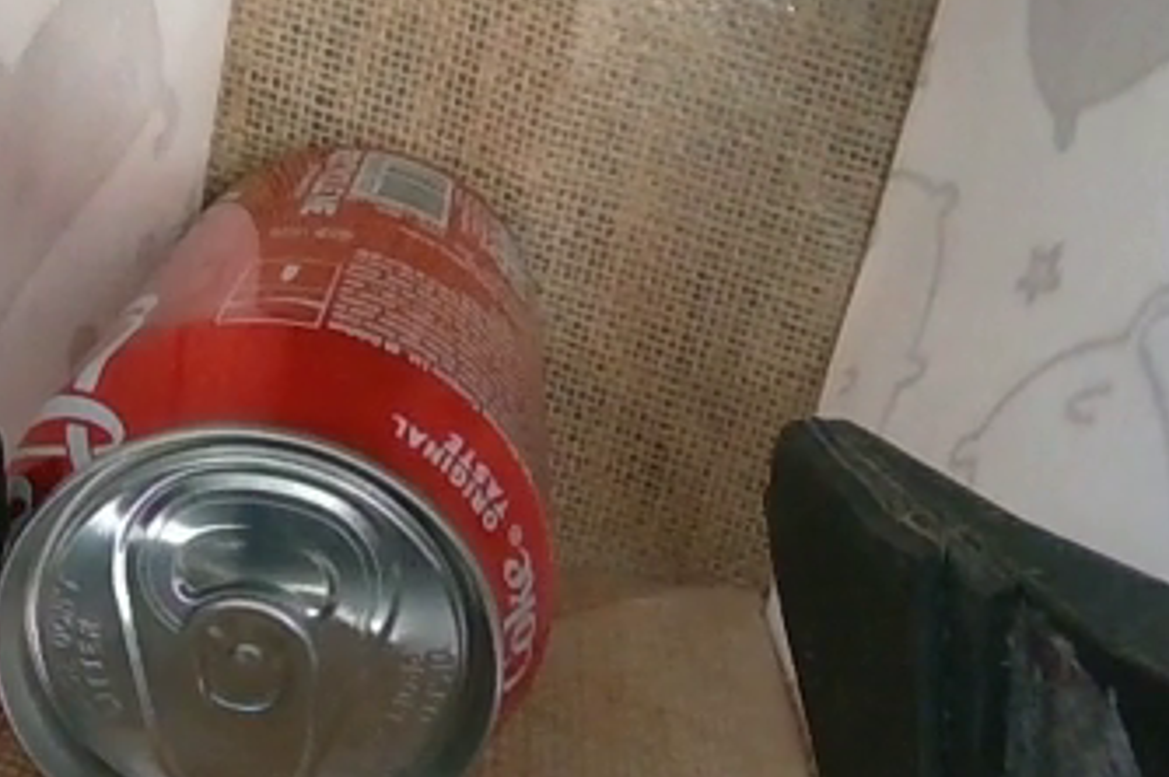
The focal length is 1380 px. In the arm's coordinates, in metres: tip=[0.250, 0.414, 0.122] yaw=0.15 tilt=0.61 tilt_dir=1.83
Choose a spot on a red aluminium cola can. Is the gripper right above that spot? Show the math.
Red aluminium cola can: pixel (278, 596)
Where the gripper would land: (390, 441)
Offset right in the picture ≈ -0.010 m
Offset up in the picture ≈ -0.012 m
Picture right, in the arm's axes = (cos(yaw), sin(yaw)) = (cos(0.15), sin(0.15)) = (0.989, 0.149)
Picture up, in the arm's axes = (-sin(yaw), cos(yaw)) = (-0.149, 0.989)
Move = offset right × picture right + offset up × picture up = -0.010 × (0.989, 0.149) + (-0.012) × (-0.149, 0.989) = (-0.008, -0.013) m
Goal = tip + move = (0.250, 0.414) + (-0.008, -0.013) = (0.242, 0.401) m
Length of the move = √((-0.008)² + (-0.013)²) = 0.015 m
Lined up (within 0.02 m)? 0.015 < 0.02, so yes
